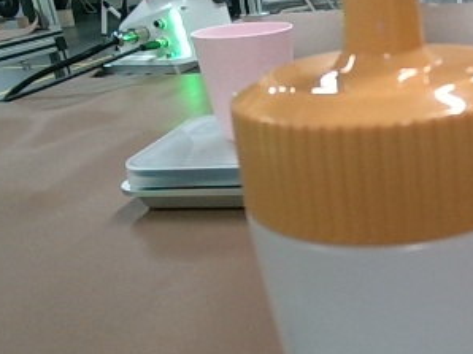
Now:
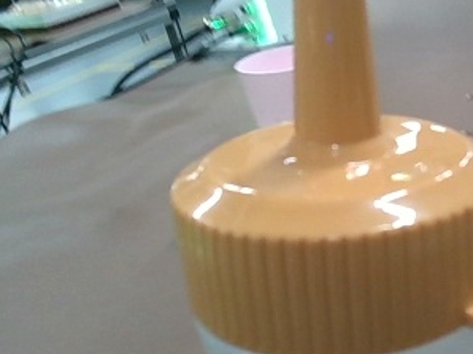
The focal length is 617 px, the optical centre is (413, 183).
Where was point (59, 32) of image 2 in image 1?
out of view
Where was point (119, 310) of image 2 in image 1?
[56, 278]
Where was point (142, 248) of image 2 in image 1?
[72, 225]
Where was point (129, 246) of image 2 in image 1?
[56, 224]
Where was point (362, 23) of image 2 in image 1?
moved
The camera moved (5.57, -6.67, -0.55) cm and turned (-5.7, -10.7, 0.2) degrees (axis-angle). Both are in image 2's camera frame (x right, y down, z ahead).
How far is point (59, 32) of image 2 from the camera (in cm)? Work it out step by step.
Same point in image 1: out of view, so can't triangulate
Depth ≈ 172.2 cm
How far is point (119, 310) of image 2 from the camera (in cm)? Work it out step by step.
Same point in image 1: (56, 278)
Lens distortion: small
Without the rotation = (56, 278) rotated by (5.7, 10.7, -0.2) degrees = (199, 211)
Disparity in y = 211 - 310 = -99 px
Pixels from centre = 211 - 183 = 28 px
Depth = (focal length · move down - pixels from centre · move ahead) / disparity = (617 · (-6.67) - 28 · (-0.55)) / (-99) = (-4115.39 - (-15.4)) / (-99) = -4099.99 / (-99) = 41.4 cm
